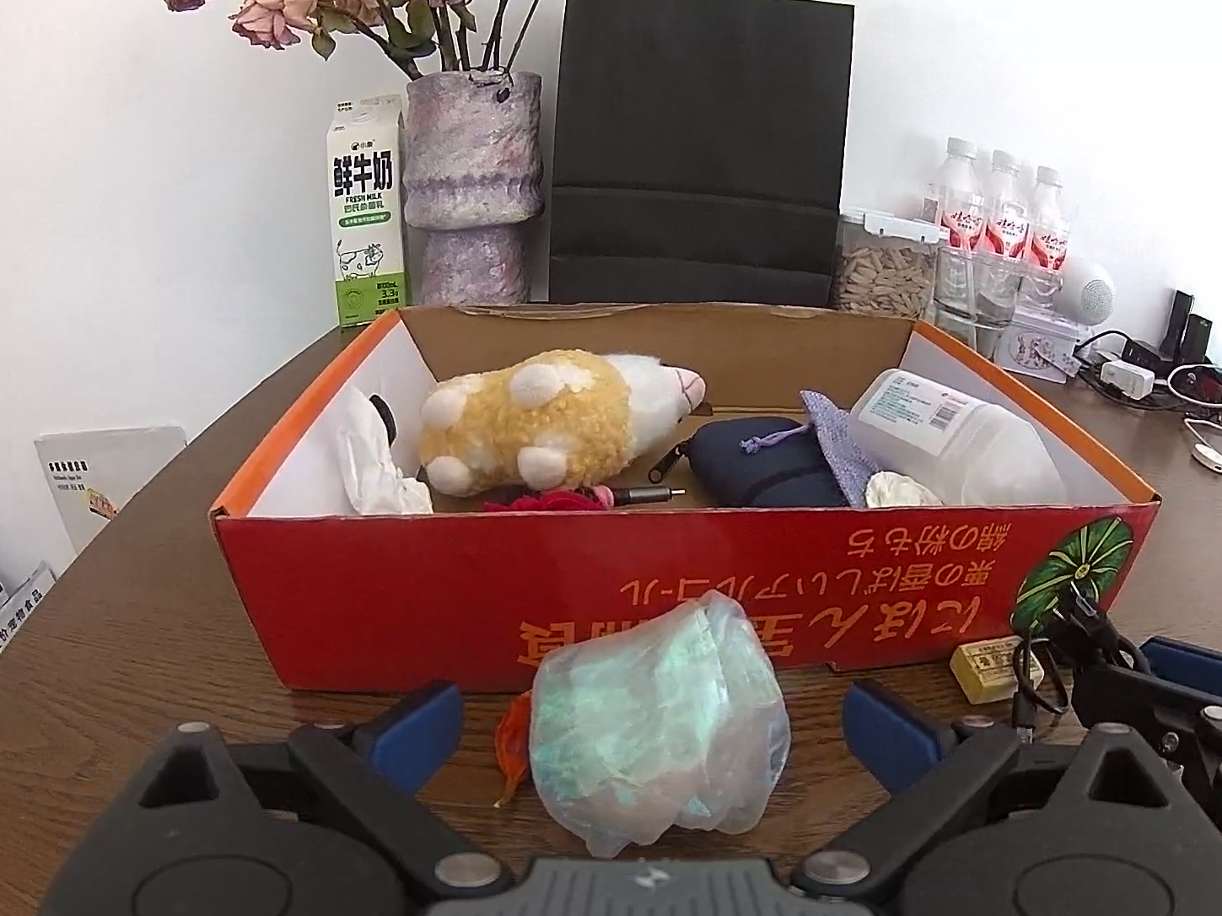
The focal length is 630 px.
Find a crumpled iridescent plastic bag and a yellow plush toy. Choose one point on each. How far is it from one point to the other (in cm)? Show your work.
Crumpled iridescent plastic bag: at (656, 739), depth: about 12.8 cm
Yellow plush toy: at (542, 427), depth: about 23.7 cm
Difference across the image: about 9.4 cm
Depth difference = 23.7 - 12.8 = 10.9 cm
Straight-line distance = sqrt(difference across the image^2 + depth difference^2) = sqrt(9.4^2 + 10.9^2) = 14.4 cm
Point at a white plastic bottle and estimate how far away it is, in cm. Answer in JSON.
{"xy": [947, 439], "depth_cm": 21.1}
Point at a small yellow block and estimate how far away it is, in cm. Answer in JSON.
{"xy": [989, 669], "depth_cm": 19.4}
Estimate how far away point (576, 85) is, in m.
0.433
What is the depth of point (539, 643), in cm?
18.0
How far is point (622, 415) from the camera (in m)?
0.255
